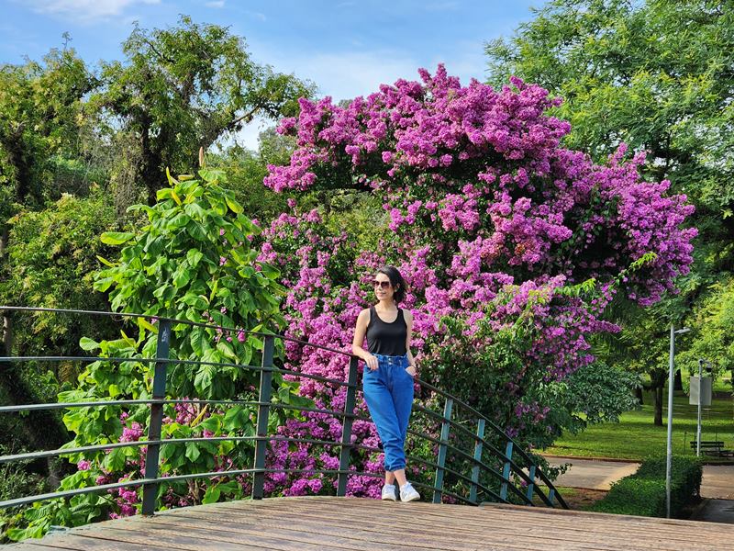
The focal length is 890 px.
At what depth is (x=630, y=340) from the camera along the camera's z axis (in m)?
38.1

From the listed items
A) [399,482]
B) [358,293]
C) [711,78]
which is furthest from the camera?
[711,78]

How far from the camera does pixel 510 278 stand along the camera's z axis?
11.5 m

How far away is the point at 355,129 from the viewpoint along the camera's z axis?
1349 cm

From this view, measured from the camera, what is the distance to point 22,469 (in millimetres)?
21406

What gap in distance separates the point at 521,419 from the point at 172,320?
7516 mm

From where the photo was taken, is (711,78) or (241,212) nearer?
(241,212)

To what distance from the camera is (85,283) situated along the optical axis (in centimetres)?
2009

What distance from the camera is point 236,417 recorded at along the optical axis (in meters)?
7.19

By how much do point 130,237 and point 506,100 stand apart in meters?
6.74

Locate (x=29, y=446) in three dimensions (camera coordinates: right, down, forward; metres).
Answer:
(-8.39, 4.26, 22.20)

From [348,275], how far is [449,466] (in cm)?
339

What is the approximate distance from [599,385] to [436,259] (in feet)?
15.5

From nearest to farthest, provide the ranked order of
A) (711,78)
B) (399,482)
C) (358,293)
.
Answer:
(399,482) < (358,293) < (711,78)

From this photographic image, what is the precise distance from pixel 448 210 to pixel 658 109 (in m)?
11.5

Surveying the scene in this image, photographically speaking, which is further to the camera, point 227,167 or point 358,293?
point 227,167

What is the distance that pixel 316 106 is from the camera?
1367cm

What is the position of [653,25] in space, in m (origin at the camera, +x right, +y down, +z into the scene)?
(7.65, -6.67, 23.83)

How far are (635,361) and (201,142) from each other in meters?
25.7

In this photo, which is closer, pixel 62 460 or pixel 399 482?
pixel 399 482

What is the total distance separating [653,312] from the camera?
24922 mm

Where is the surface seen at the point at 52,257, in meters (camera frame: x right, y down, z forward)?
(-7.30, -0.42, 20.75)

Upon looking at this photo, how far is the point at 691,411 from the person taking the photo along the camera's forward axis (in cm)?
5753
